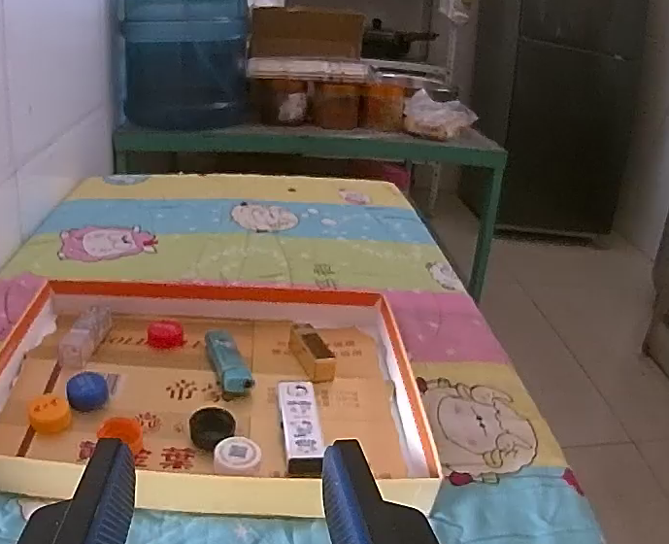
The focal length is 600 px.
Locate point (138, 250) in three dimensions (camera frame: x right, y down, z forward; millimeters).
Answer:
(-220, -26, 651)

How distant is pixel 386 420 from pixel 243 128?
2.965 feet

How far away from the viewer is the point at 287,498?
321 mm

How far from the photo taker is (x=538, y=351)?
62.00 inches

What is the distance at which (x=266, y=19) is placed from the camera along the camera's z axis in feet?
3.991

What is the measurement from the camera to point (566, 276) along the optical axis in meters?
2.039

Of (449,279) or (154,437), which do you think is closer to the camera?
(154,437)

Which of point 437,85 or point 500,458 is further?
point 437,85

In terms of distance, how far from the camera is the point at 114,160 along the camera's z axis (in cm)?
114.4

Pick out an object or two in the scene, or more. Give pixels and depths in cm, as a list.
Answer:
- black cap (211, 424): 38.1 cm
- shallow cardboard tray (186, 490): 31.3 cm
- blue cap (86, 390): 38.5 cm
- red cap (164, 331): 47.5 cm
- white box (300, 424): 39.0 cm
- gold box (313, 351): 45.6 cm

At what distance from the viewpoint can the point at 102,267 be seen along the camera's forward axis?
60.3 cm

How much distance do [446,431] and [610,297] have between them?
5.719ft

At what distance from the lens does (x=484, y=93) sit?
2251 millimetres

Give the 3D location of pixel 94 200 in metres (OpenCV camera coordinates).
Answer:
(-0.334, -0.103, 0.792)

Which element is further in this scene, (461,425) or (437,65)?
(437,65)

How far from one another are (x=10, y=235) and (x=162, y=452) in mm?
421

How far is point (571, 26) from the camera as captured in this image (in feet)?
6.472

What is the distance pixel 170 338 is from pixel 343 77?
88.6 cm
